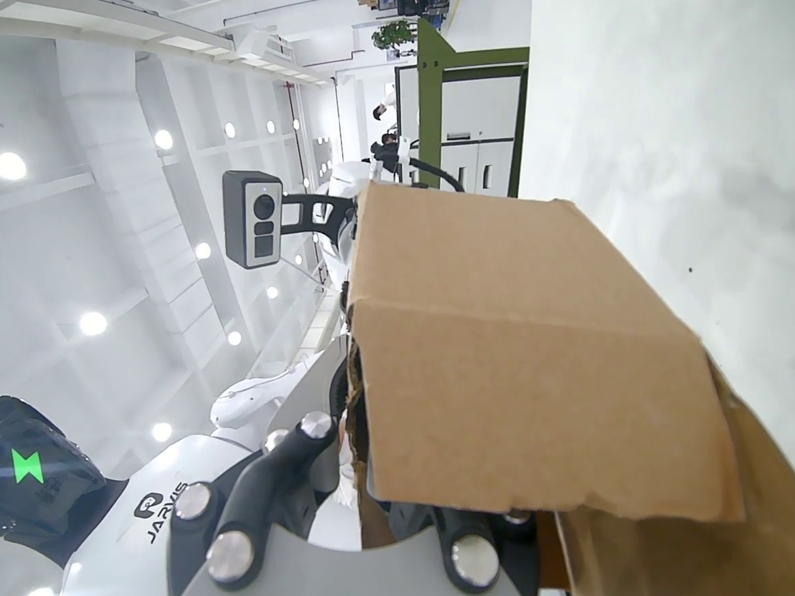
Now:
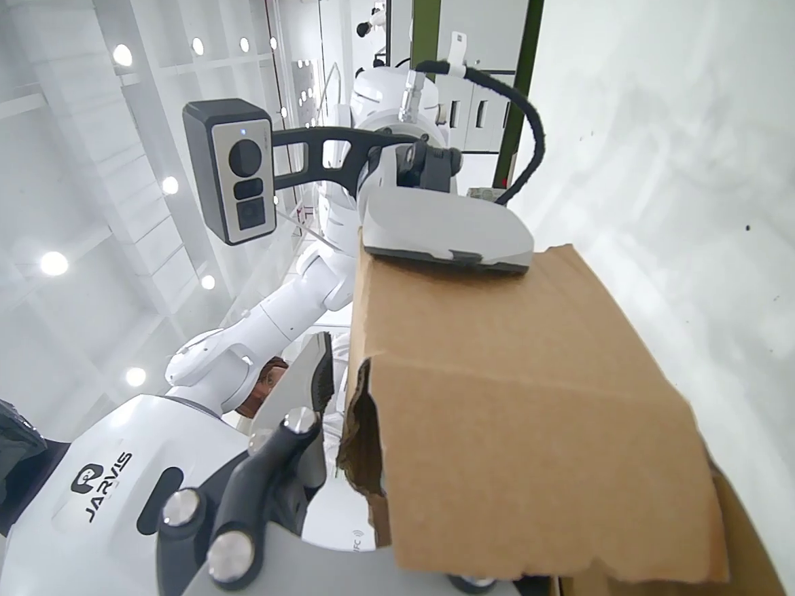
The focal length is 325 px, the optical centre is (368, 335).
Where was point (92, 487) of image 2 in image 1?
[153, 513]
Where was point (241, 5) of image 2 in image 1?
[267, 93]
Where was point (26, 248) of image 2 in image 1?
[69, 309]
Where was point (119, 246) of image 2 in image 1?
[154, 306]
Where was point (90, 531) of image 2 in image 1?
[151, 551]
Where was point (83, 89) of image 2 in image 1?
[128, 169]
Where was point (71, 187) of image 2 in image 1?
[114, 254]
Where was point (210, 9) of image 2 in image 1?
[240, 98]
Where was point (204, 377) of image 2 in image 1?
[248, 422]
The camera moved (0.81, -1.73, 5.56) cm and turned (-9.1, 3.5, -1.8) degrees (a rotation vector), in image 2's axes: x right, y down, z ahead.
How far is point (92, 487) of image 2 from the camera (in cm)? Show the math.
Same point in image 1: (153, 513)
Lens distortion: too large to triangulate
Estimated depth ~ 31.1 cm
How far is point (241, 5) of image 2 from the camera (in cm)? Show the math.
Same point in image 1: (267, 93)
Lens distortion: too large to triangulate
Estimated depth ~ 483.7 cm
